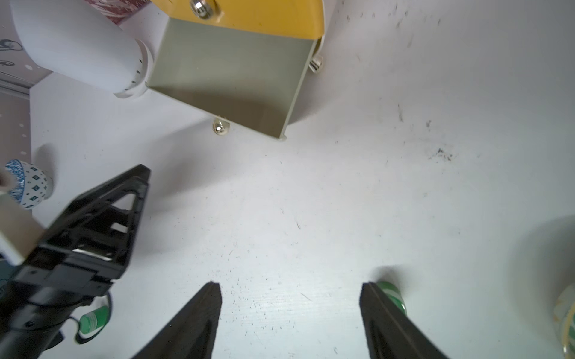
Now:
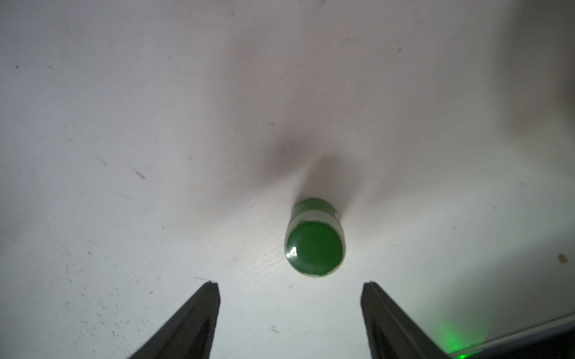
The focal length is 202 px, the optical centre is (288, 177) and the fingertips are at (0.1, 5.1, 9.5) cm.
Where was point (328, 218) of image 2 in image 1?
[397, 296]
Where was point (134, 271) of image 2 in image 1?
[267, 272]
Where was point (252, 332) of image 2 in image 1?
[320, 345]
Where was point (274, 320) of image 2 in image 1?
[338, 344]
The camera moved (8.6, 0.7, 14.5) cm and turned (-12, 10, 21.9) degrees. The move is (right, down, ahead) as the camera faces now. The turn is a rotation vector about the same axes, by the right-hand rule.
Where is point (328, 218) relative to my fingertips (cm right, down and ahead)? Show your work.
Same point in image 1: (397, 296)
Lens distortion: small
With the camera's turn undone = (397, 296) rotated by (12, -10, -21.9) degrees = (373, 204)
Shift in x = 373 − 328 = 45 px
Pixels from centre = 373 − 288 = 85 px
Depth = (focal length × move right − pixels from centre × move ahead) / shift = (202 × 8.6 − 85 × 14.5) / 45 = (1737.2 − 1232.5) / 45 = 504.7 / 45 = 11.2 cm
Right of the camera = (x − centre x) × depth / focal length = (328 − 288) × 11.2 / 202 = 2.2 cm
Down from the camera = (y − centre y) × depth / focal length = (218 − 177) × 11.2 / 202 = 2.3 cm
Offset = (right, down, depth) − fingertips = (2.2, 2.3, 11.2) − (0.1, 5.1, 9.5) = (2.1, -2.8, 1.7) cm
Would the fingertips close on that exact spot? no
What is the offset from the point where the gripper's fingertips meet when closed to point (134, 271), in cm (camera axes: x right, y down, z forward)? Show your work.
Same point in image 1: (267, 272)
Lens distortion: small
With the camera's turn undone = (267, 272) rotated by (12, -10, -21.9) degrees = (262, 234)
Shift in x = 262 − 134 = 128 px
Pixels from centre = 262 − 288 = -26 px
Depth = (focal length × move right − pixels from centre × move ahead) / shift = (202 × 8.6 − (-26) × 14.5) / 128 = (1737.2 − (-377)) / 128 = 2114.2 / 128 = 16.5 cm
Right of the camera ≈ -12.6 cm
Down from the camera ≈ 7.2 cm
Offset = (right, down, depth) − fingertips = (-12.6, 7.2, 16.5) − (0.1, 5.1, 9.5) = (-12.7, 2.1, 7.0) cm
Would the fingertips close on that exact spot? no
